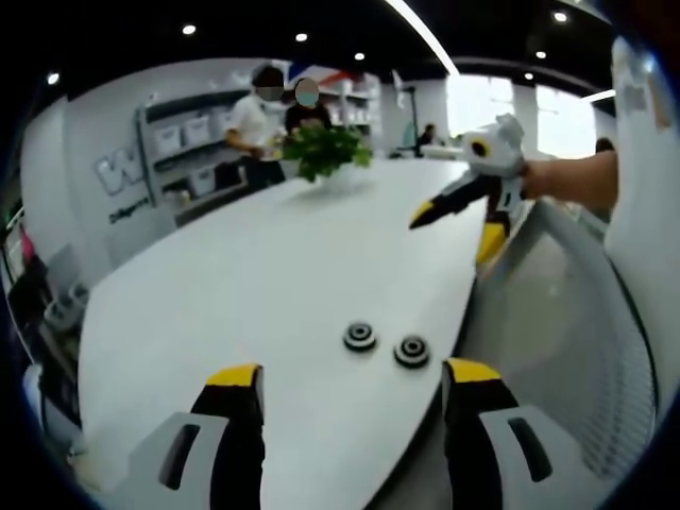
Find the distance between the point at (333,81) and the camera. 2.723 meters
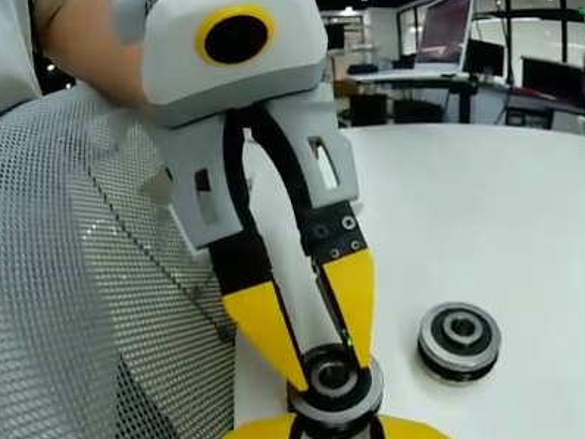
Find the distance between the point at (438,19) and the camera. 0.656 meters
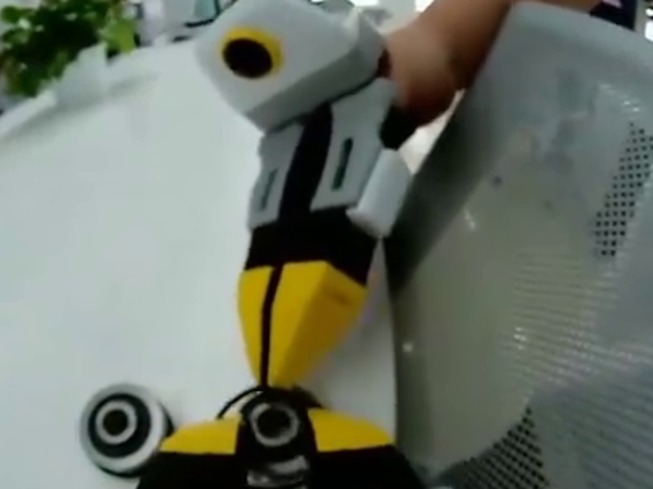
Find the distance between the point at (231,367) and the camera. 0.157 meters
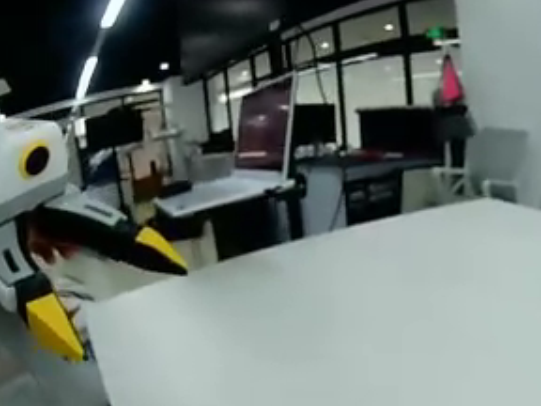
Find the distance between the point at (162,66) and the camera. 4.655 meters
